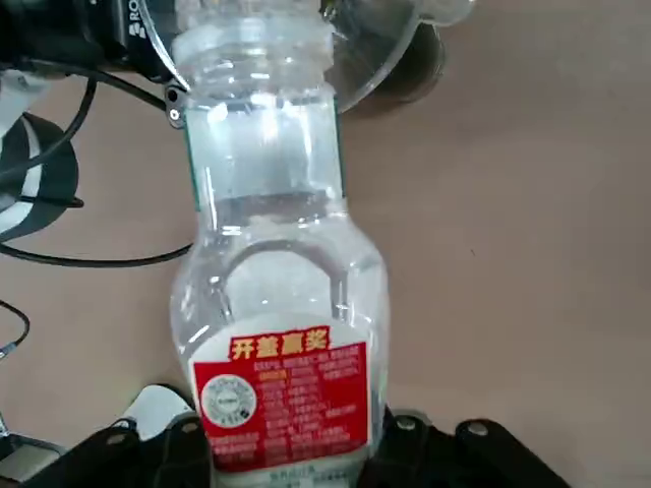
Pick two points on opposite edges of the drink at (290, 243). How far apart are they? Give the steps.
Actual size ~ 5.0 cm
Endpoints: (194, 243), (372, 243)
Size in the image = 372 - 194 = 178 px
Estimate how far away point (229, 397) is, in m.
0.09
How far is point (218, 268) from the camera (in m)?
0.10
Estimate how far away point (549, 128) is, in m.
0.44
